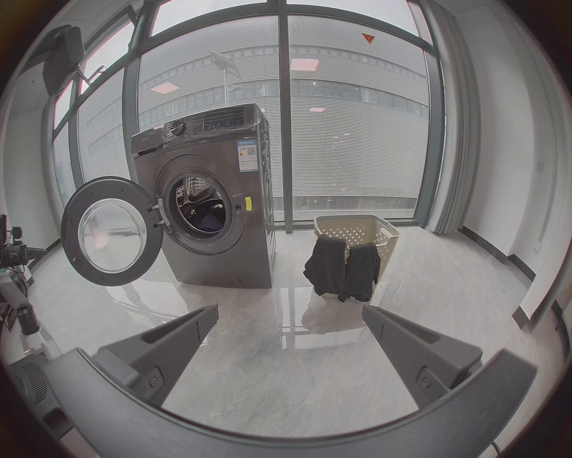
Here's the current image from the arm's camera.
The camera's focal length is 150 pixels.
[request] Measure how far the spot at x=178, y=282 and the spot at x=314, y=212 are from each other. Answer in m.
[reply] ~1.228 meters
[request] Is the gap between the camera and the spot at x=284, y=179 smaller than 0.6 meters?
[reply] No.
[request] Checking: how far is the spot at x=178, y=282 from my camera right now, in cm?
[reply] It's 81.4 centimeters away.
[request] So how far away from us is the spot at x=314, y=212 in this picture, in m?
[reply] 1.441 meters or so.
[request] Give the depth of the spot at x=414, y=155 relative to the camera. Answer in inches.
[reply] The depth is 46.4 inches.
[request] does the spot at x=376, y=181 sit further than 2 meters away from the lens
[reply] No.
